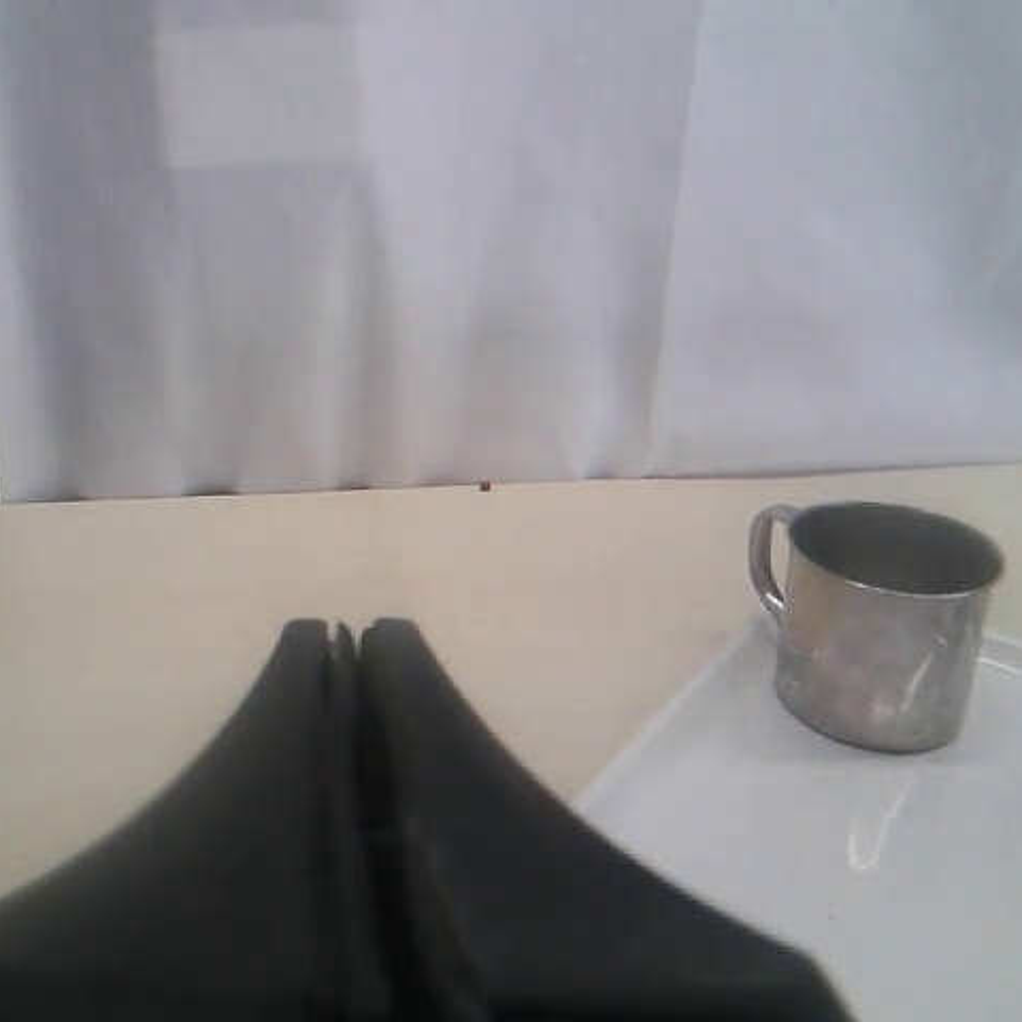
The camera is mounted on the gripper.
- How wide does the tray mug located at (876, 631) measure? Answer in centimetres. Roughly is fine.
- 10 centimetres
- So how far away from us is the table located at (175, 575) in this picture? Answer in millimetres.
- 595 millimetres
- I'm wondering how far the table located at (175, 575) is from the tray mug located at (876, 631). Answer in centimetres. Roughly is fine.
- 36 centimetres
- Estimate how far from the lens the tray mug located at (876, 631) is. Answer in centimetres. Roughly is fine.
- 42 centimetres
